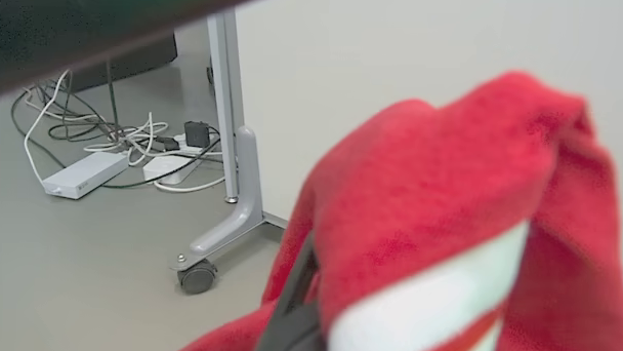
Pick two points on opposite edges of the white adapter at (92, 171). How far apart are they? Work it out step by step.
True size ≈ 20.9 cm
Endpoints: (50, 194), (125, 154)
Size in the image = √((125 − 50)² + (194 − 154)²) = 85 px
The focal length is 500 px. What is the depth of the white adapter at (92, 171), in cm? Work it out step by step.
Depth = focal length × true size / size in the image = 500 × 20.9 / 85 = 122.9 cm
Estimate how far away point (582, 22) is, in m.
0.525
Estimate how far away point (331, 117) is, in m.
0.770
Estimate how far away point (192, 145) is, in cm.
134.5
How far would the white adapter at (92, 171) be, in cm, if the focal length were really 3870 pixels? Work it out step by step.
Depth = focal length × true size / size in the image = 3870 × 20.9 / 85 = 951.6 cm
